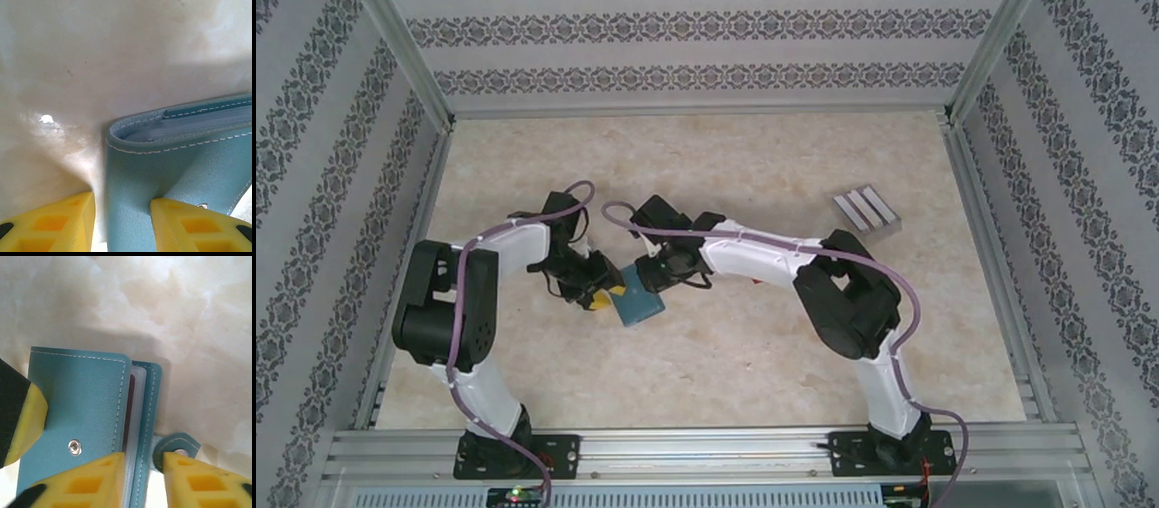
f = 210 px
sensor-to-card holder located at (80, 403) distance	4 inches
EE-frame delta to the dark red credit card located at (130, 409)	Left by 0 inches; up by 0 inches; forward by 1 inch
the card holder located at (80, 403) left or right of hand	Left
